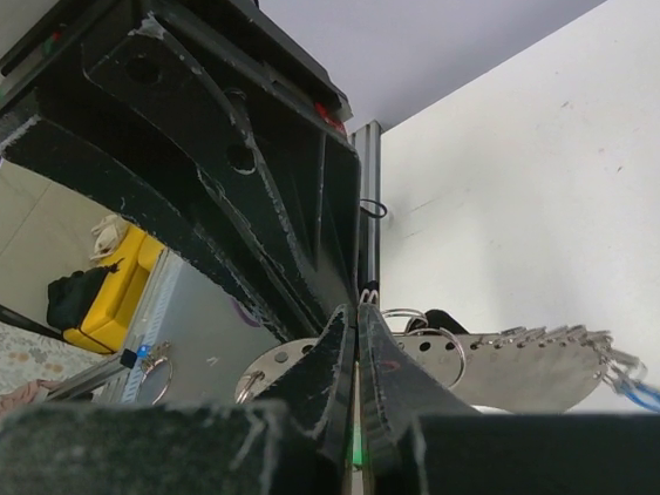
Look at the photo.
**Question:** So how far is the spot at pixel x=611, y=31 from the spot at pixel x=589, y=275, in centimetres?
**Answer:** 34.5 cm

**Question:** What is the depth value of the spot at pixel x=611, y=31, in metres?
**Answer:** 0.577 m

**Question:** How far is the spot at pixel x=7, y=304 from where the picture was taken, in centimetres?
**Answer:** 243.2 cm

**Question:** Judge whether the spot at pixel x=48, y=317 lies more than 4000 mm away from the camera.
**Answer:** no

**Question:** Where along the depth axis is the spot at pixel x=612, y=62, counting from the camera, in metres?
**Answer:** 0.545 m

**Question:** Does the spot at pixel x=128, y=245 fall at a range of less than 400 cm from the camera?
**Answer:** yes

